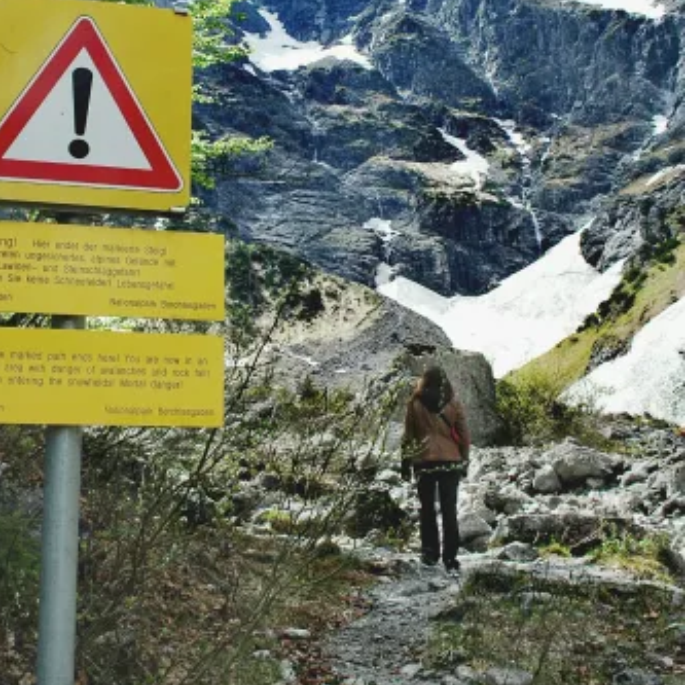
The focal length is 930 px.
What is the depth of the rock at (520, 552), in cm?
782.8
